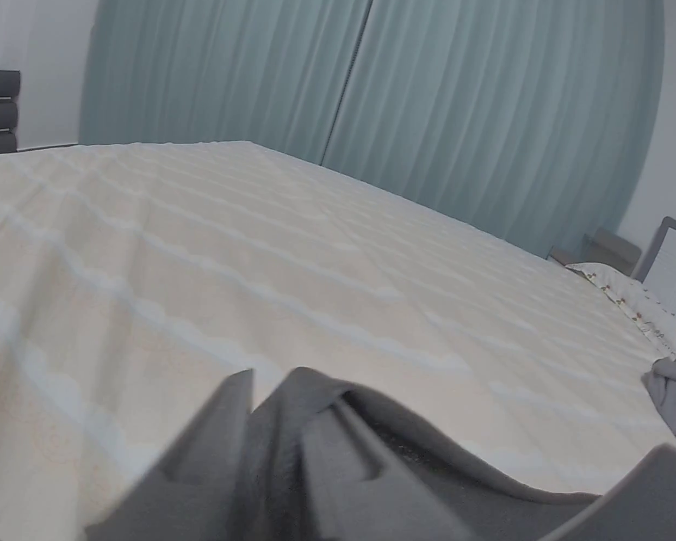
[INFO] the spot at pixel (383,59) distance from viewpoint: 104 centimetres.
[INFO] measured depth of the spot at pixel (226,132): 121 centimetres.
[INFO] the spot at pixel (308,67) camera depth: 107 centimetres.
